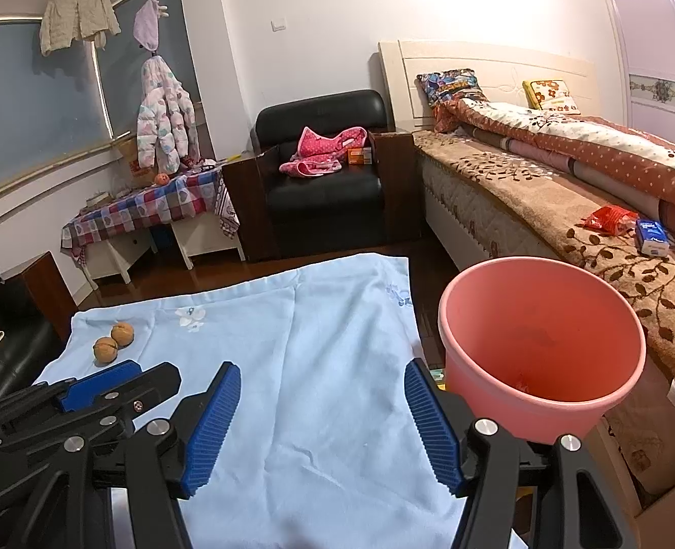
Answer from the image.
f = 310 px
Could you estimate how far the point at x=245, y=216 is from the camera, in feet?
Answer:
I'd say 4.8 feet.
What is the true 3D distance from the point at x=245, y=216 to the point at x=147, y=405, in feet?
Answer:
4.7 feet
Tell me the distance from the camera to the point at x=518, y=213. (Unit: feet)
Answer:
It's roughly 1.9 feet from the lens.
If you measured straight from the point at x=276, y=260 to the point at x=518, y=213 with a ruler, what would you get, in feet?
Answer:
I'd say 4.1 feet.
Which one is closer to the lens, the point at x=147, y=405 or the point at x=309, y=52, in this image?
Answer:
It's the point at x=147, y=405.
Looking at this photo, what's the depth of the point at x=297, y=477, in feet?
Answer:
I'd estimate 0.6 feet.
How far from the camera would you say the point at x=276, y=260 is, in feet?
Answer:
The camera is 5.2 feet from the point at x=276, y=260.
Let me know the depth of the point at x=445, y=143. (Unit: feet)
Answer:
It's roughly 4.0 feet from the lens.
